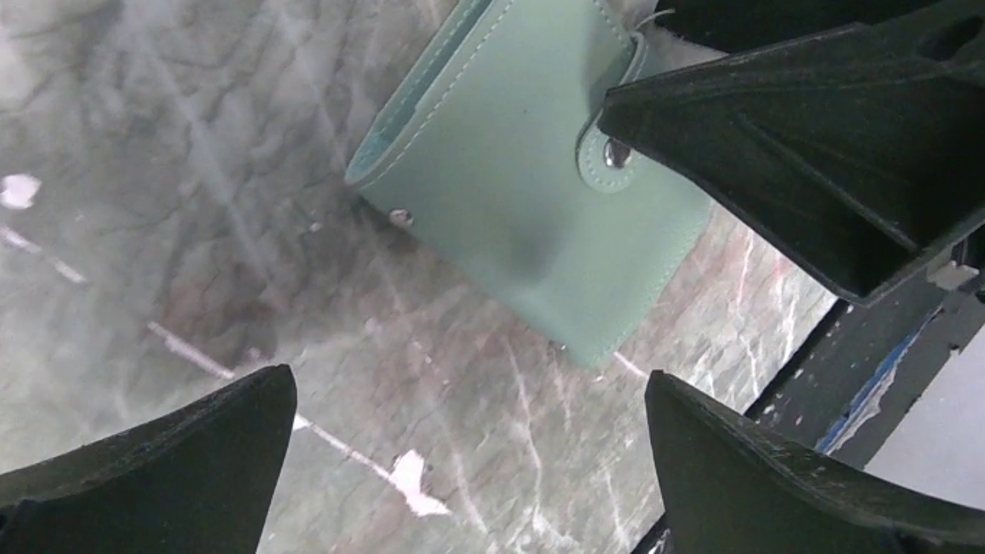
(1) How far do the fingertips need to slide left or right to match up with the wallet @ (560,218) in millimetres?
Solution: 25 to the right
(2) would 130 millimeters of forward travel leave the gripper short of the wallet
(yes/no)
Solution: no
